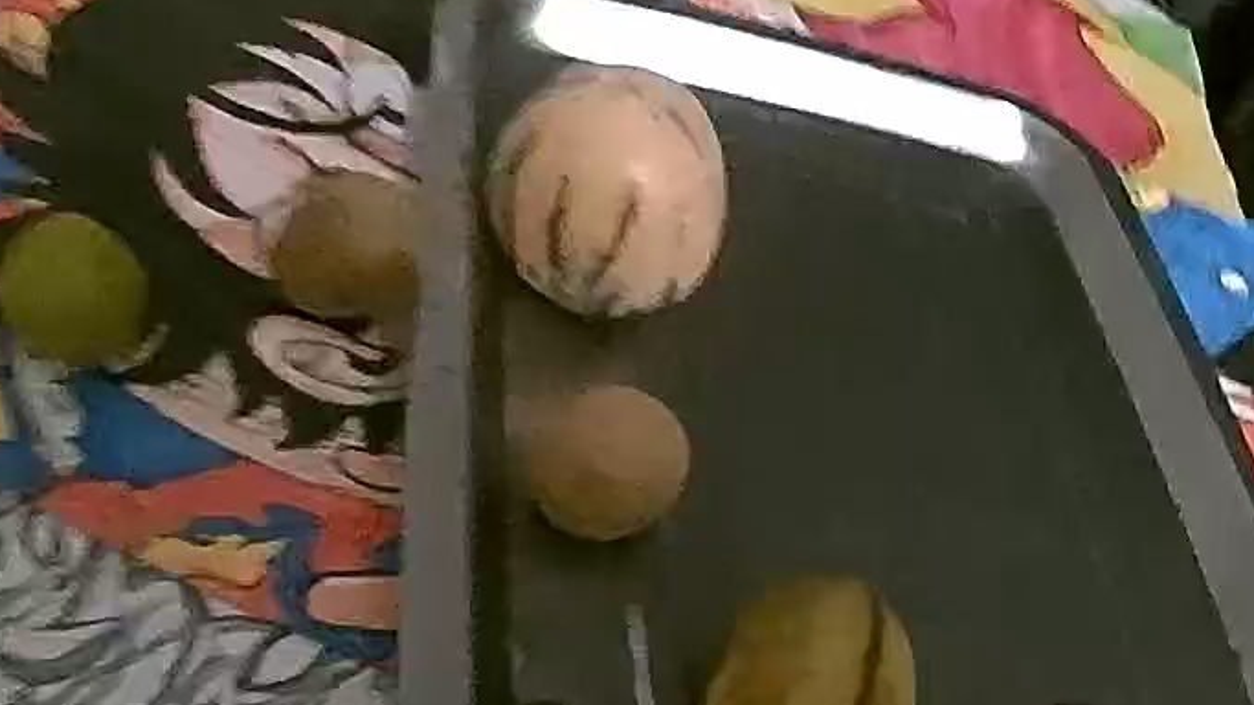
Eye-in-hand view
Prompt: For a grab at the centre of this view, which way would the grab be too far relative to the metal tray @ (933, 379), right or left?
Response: left

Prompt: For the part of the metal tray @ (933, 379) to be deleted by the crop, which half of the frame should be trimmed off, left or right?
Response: right

